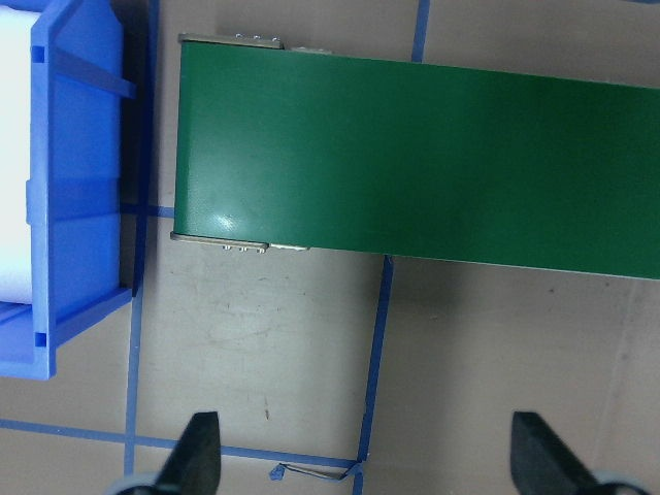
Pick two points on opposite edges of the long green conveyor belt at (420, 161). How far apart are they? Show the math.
Physical size: about 14.9 cm
Edges: (412, 255), (429, 65)
Size in pixels = sqrt((429 - 412)^2 + (255 - 65)^2) = 191 px
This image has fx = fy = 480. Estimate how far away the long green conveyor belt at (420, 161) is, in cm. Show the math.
Distance = focal length * physical size / size in pixels = 480 * 14.9 / 191 = 37.4 cm
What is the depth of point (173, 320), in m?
0.472
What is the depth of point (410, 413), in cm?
48.4
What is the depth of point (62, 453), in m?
0.495
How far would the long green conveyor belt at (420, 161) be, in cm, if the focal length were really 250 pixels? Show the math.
Distance = focal length * physical size / size in pixels = 250 * 14.9 / 191 = 19.5 cm
